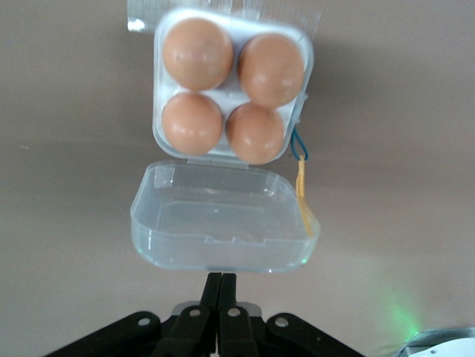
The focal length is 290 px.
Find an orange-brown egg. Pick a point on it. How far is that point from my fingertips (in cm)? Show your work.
Where the fingertips would meet: pixel (221, 290), depth ≈ 16.4 cm
Orange-brown egg: pixel (191, 119), depth ≈ 18.6 cm
Forward = object depth − fingertip depth = 18.6 − 16.4 = 2.2 cm
Right of the fingertips ≈ -2.1 cm
Down from the fingertips ≈ -10.2 cm
Distance = √(forward² + right² + down²) = √(2.2² + (-2.1)² + (-10.2)²) = 10.6 cm
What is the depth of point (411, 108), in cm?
25.6
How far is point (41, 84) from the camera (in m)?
0.209
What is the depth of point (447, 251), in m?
0.389
